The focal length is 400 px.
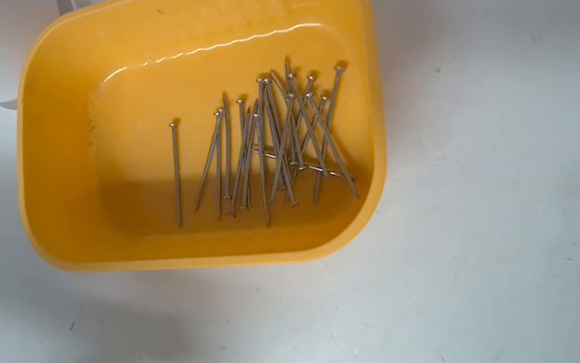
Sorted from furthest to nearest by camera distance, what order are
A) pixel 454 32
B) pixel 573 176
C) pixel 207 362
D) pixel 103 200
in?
1. pixel 103 200
2. pixel 207 362
3. pixel 454 32
4. pixel 573 176

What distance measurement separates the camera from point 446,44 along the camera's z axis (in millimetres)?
269

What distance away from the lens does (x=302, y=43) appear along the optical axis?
288mm

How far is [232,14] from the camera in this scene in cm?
27.7

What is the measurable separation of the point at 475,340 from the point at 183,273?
19.7cm

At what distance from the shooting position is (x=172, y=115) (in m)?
0.309

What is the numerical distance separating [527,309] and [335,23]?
201mm

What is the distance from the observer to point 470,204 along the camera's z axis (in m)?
0.258

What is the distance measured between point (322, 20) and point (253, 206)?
12.8 centimetres

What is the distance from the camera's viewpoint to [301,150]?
0.923 ft

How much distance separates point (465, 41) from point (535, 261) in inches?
5.10

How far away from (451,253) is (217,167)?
0.537 feet

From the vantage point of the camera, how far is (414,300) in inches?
10.29

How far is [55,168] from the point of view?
0.287 m

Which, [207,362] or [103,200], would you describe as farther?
[103,200]

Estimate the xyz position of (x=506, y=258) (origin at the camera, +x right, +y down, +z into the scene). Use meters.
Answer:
(0.125, 0.042, 0.252)

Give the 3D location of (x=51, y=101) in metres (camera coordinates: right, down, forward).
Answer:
(-0.179, -0.056, 0.287)

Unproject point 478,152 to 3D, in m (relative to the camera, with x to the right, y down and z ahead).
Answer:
(0.112, -0.017, 0.260)

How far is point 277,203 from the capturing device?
0.283 m

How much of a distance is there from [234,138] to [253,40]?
6.8cm

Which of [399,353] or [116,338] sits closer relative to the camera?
[399,353]

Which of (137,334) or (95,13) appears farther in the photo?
(137,334)

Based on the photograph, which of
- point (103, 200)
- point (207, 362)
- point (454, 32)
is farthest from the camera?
point (103, 200)
